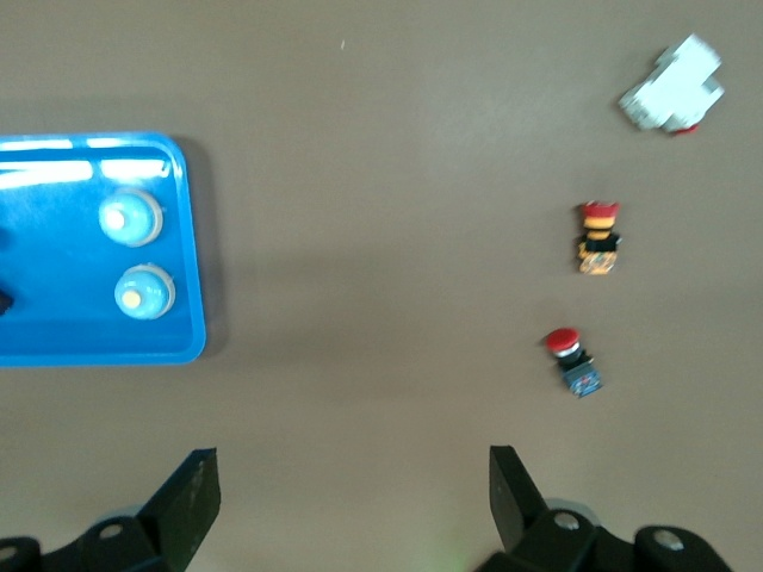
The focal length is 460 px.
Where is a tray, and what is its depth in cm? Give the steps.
Pixel: (62, 267)
Opposite edges: (100, 134), (103, 363)
Span in the image = sqrt((103 - 100)^2 + (363 - 134)^2) = 229 px
Actual span ≈ 26.6 cm
Distance = focal length * actual span / span in the image = 460 * 26.6 / 229 = 53.4 cm
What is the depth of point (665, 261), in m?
0.530
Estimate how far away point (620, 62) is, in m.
0.486
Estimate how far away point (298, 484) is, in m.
0.613
